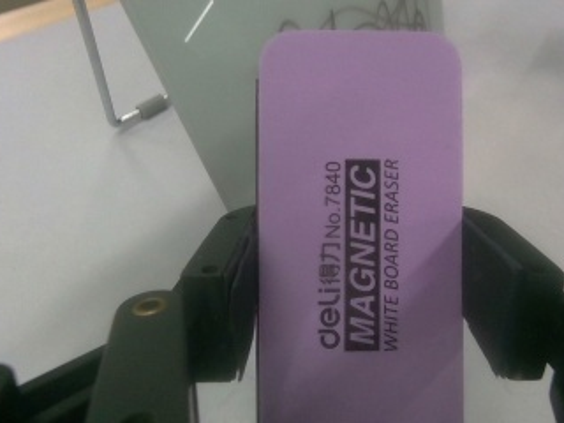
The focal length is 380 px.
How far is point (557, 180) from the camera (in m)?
0.24
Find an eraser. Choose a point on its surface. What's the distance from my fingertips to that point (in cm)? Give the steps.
Where the fingertips would meet: at (353, 233), depth ~ 11.2 cm
Eraser: at (358, 192), depth ~ 8.0 cm
Forward = object depth - fingertip depth = 8.0 - 11.2 = -3.2 cm
Right of the fingertips ~ -0.2 cm
Down from the fingertips ~ -1.0 cm
Total distance = sqrt(forward**2 + right**2 + down**2) = sqrt((-3.2)**2 + (-0.2)**2 + (-1.0)**2) = 3.4 cm
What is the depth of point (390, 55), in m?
0.08
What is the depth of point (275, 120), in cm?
8.0
